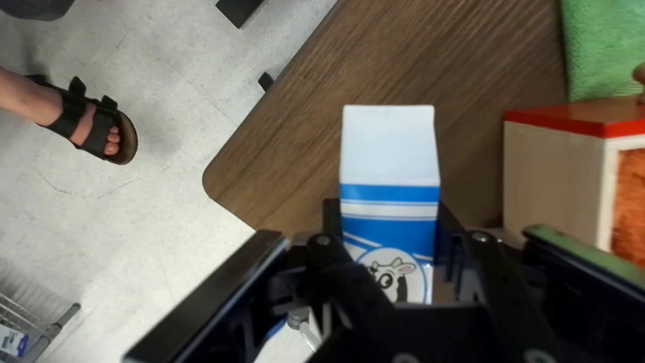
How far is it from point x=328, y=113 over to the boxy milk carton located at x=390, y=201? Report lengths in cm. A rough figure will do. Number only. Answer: 11
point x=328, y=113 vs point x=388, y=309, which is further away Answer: point x=328, y=113
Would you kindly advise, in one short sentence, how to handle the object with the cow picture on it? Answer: Grip it gently by its flat sides so that it doesn't get crushed.
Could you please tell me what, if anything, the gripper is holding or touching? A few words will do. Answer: A blue and white milk carton
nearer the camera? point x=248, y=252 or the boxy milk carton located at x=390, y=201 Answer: point x=248, y=252
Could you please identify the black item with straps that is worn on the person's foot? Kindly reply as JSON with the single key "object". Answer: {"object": "sandal"}
